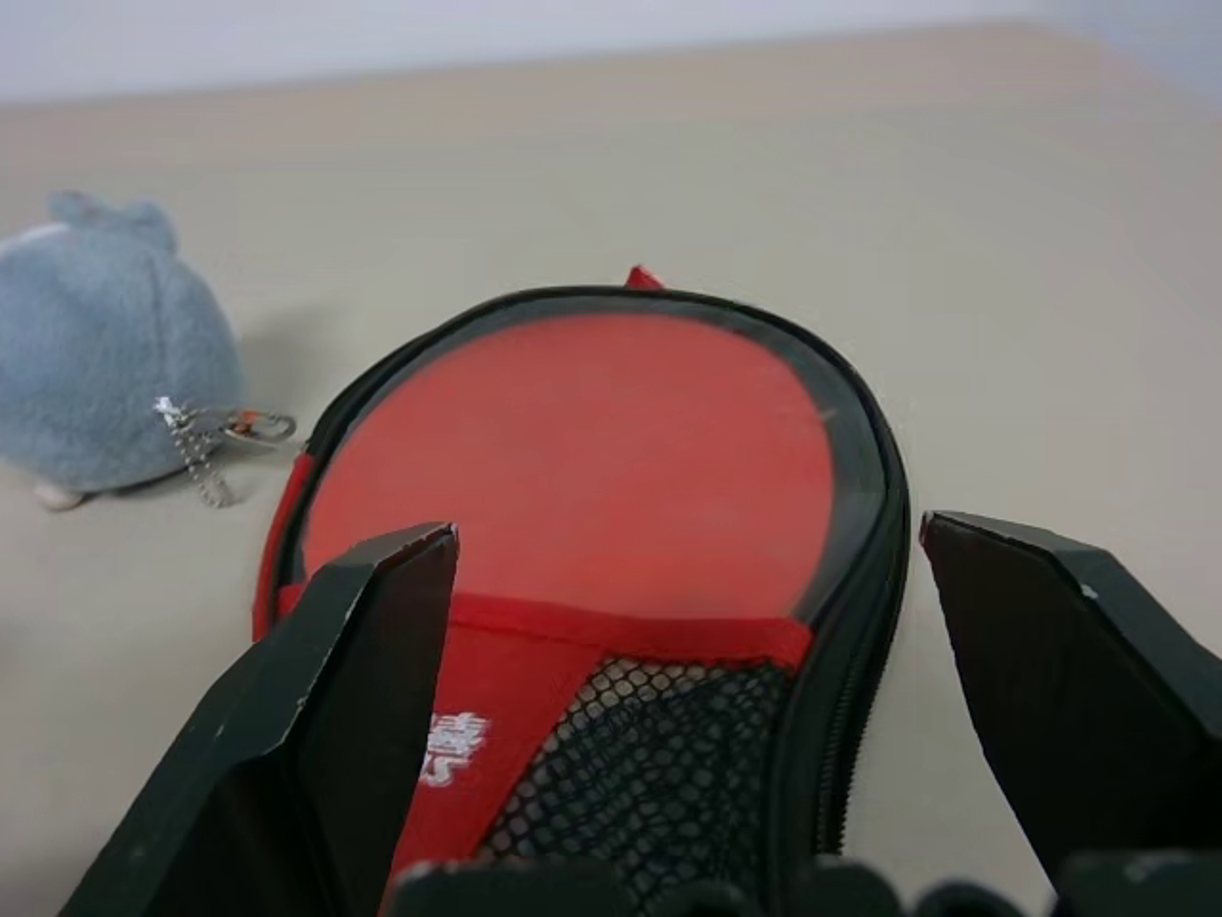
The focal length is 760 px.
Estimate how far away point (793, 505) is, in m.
0.199
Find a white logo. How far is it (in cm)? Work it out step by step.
Location: (455, 734)
Opposite edges: (448, 784), (462, 713)
Span in the image = √((462 - 448)² + (784 - 713)²) = 72 px
Real span ≈ 1.4 cm
Distance from the camera = focal length · real span / span in the image = 760 · 1.4 / 72 = 14.8 cm
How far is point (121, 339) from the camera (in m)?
0.211
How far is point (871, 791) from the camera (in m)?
0.157
